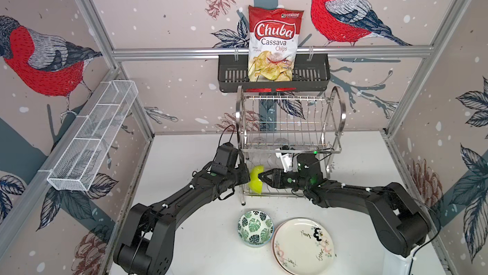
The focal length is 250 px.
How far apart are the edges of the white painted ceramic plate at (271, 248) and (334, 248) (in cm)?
20.9
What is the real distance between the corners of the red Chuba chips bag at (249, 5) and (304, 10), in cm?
18.6
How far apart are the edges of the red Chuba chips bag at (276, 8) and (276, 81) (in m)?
0.233
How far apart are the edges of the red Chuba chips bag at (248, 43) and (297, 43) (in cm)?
16.9
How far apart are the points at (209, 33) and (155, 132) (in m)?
0.585
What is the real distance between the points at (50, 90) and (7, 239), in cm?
40.2
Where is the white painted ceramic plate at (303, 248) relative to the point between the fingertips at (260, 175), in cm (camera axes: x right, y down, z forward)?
14.2, 23.6, -6.8
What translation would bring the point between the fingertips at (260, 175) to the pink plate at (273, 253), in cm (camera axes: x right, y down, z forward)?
4.2, 24.5, -8.8
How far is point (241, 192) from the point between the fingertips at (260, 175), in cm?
9.5
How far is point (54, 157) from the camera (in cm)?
67.1
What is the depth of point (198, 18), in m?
0.892
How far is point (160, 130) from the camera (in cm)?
126.4
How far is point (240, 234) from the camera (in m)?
0.834
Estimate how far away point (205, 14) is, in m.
0.875
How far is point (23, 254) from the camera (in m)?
0.624
